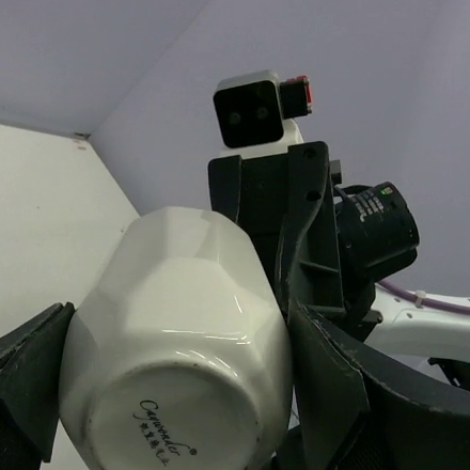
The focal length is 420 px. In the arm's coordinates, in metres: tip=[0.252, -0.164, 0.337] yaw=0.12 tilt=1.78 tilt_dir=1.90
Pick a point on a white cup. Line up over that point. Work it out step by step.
White cup: pixel (175, 373)
Going straight down, the gripper lands at: (179, 328)
Error right in the picture ~ -0.012 m
Error up in the picture ~ -0.039 m
Picture right, in the arm's axes = (cos(yaw), sin(yaw)) = (cos(0.12), sin(0.12)) = (0.993, 0.120)
Picture up, in the arm's axes = (-sin(yaw), cos(yaw)) = (-0.120, 0.993)
Move = error right * picture right + error up * picture up = -0.012 * (0.993, 0.120) + (-0.039) * (-0.120, 0.993) = (-0.007, -0.040) m
New position = tip + move = (0.252, -0.164) + (-0.007, -0.040) = (0.245, -0.204) m
Length of the move = sqrt((-0.007)**2 + (-0.040)**2) = 0.041 m
Already lined up (within 0.02 m)? 0.041 >= 0.02, so no
